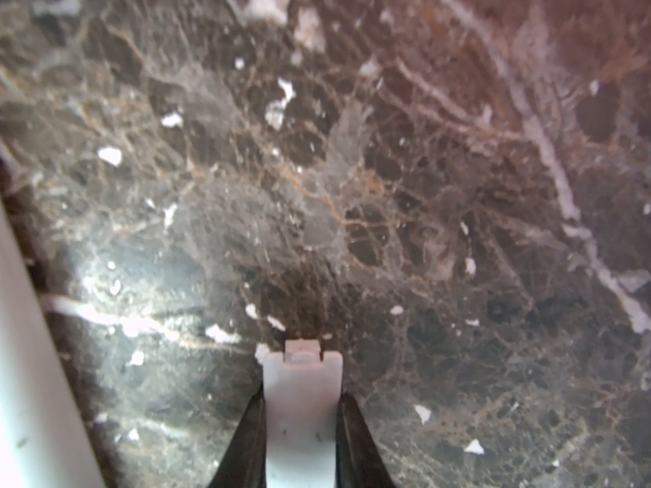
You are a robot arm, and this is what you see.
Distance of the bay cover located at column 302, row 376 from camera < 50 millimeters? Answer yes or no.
No.
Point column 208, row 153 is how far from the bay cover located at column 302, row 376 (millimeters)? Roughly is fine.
70
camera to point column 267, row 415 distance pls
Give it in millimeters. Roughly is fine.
85
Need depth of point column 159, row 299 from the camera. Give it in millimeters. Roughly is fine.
82
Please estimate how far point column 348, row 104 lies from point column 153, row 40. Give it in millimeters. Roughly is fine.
57
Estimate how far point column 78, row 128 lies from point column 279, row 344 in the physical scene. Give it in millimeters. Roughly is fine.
85
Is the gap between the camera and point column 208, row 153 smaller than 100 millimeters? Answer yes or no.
Yes.
